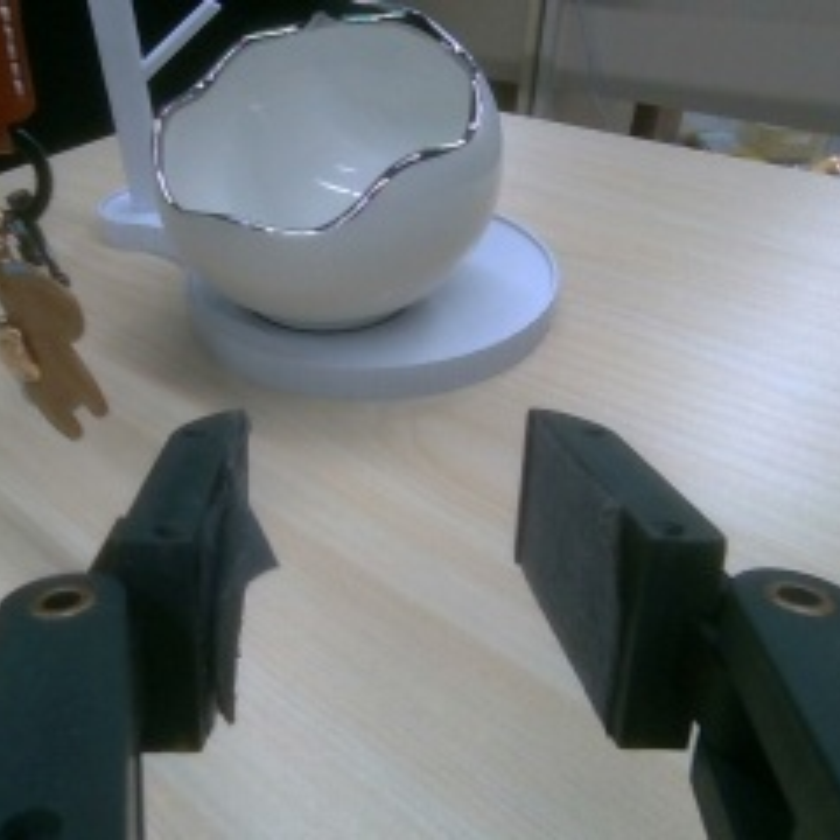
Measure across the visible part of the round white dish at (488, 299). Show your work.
True span ≈ 14.9 cm
Opposite edges: (215, 354), (559, 287)
Span in the image = √((559 - 215)² + (354 - 287)²) = 350 px
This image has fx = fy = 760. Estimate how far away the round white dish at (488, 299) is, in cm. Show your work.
Distance from the camera = focal length × true span / span in the image = 760 × 14.9 / 350 = 32.4 cm
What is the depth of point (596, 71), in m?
1.606
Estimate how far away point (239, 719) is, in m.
0.193
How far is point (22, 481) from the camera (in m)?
0.266
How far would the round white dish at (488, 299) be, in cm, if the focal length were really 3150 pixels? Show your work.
Distance from the camera = focal length × true span / span in the image = 3150 × 14.9 / 350 = 134.1 cm
